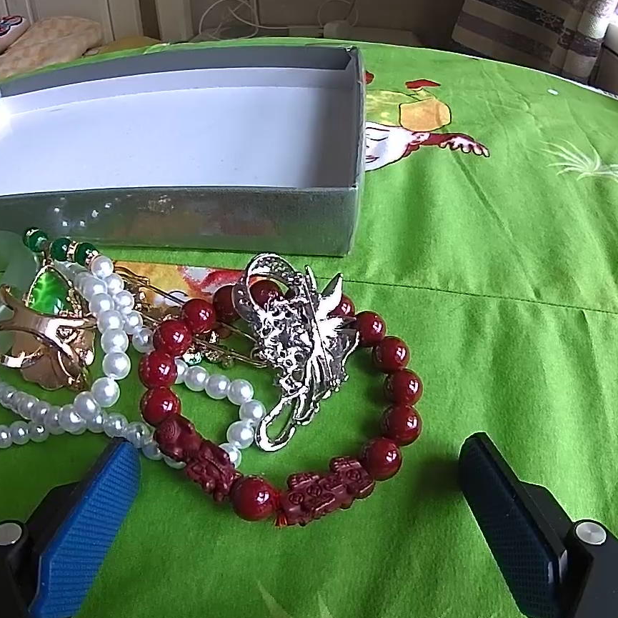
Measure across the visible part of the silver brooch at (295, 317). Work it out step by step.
Physical size ~ 4.9 cm
Endpoints: (285, 259), (314, 416)
Size in the image = sqrt((314 - 285)**2 + (416 - 259)**2) = 160 px
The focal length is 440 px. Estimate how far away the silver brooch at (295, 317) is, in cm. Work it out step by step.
Depth = focal length * physical size / size in the image = 440 * 4.9 / 160 = 13.5 cm
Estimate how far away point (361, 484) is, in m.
0.106
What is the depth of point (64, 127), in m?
0.245
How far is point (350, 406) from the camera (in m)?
0.129
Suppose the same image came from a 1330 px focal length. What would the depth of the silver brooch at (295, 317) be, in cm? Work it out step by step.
Depth = focal length * physical size / size in the image = 1330 * 4.9 / 160 = 40.7 cm
